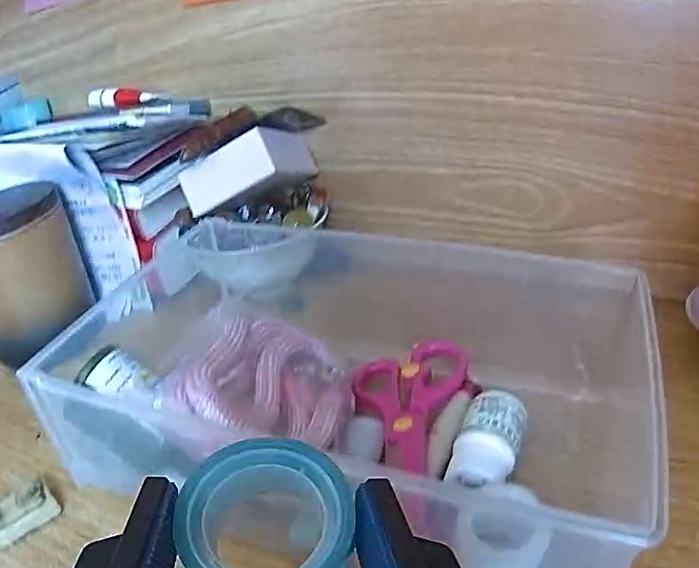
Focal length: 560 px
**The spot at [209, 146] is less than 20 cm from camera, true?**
no

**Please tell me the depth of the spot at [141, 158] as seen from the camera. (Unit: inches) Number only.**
14.3

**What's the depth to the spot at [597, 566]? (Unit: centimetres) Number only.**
15.1

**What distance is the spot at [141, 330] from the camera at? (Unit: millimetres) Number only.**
290

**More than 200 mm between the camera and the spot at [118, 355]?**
yes

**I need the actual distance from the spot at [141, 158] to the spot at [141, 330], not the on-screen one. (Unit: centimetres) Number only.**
13.8

